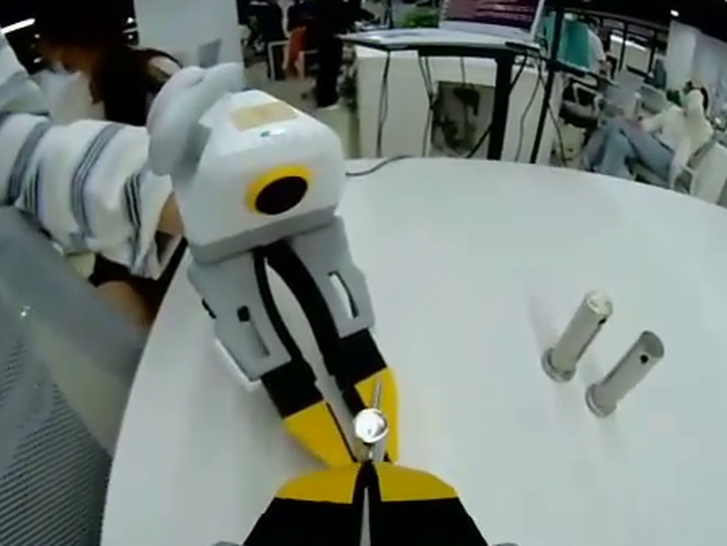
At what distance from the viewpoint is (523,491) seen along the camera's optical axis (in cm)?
14.3

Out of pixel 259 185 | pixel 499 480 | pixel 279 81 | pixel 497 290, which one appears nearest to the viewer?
pixel 259 185

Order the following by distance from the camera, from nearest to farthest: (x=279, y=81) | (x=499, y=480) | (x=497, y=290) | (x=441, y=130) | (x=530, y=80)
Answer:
(x=499, y=480)
(x=497, y=290)
(x=530, y=80)
(x=441, y=130)
(x=279, y=81)

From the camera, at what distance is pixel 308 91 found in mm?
3334

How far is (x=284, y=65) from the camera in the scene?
11.191 ft

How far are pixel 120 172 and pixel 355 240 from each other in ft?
0.66

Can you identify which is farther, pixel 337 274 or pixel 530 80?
pixel 530 80

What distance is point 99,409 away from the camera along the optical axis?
17.6cm

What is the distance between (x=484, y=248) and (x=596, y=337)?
12.6 cm

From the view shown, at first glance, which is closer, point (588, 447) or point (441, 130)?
point (588, 447)

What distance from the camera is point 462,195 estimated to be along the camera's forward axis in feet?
1.21

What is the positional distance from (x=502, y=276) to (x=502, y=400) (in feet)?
0.38

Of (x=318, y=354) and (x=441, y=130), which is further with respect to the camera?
(x=441, y=130)

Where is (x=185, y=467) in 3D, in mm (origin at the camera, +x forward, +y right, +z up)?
(154, -103, -108)

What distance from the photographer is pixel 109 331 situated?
0.667ft

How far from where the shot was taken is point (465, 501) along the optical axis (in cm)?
14.3

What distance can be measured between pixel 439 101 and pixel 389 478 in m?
2.13

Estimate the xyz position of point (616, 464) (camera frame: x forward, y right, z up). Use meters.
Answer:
(0.145, 0.159, -0.111)

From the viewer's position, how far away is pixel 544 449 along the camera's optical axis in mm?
160

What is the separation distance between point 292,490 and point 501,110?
783mm

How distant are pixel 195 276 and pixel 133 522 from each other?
0.15 meters

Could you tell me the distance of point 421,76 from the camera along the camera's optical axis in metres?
1.53

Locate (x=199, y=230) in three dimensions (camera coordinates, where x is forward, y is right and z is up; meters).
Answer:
(0.129, -0.066, 0.019)
